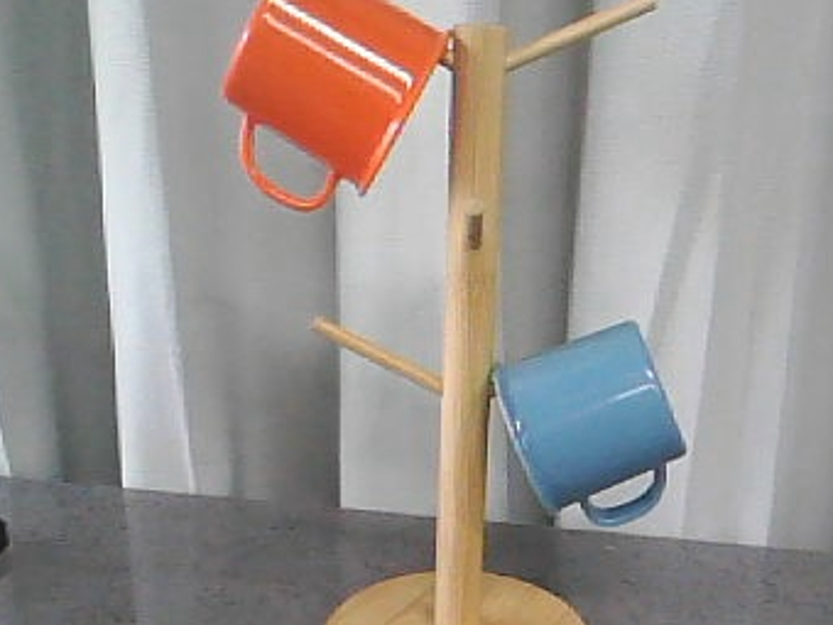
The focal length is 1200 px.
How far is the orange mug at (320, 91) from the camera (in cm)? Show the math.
Real size ≈ 7.0 cm
Opposite edges: (239, 42), (398, 138)
Apparent size = sqrt((398 - 239)^2 + (138 - 42)^2) = 186 px
Depth = focal length * real size / apparent size = 1200 * 7.0 / 186 = 45.2 cm
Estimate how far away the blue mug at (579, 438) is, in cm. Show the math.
Real size ≈ 6.8 cm
Opposite edges: (521, 460), (671, 405)
Apparent size = sqrt((671 - 521)^2 + (460 - 405)^2) = 160 px
Depth = focal length * real size / apparent size = 1200 * 6.8 / 160 = 51.0 cm
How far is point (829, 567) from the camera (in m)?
0.682
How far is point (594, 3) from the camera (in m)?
0.616
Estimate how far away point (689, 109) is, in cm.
60.5
